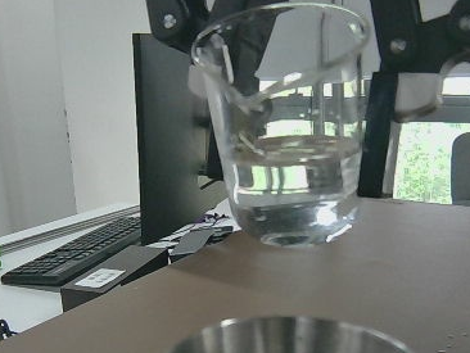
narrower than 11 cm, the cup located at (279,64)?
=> yes
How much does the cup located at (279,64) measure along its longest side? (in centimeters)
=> 7.7 cm
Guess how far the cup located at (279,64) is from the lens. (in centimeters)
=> 19.0 cm
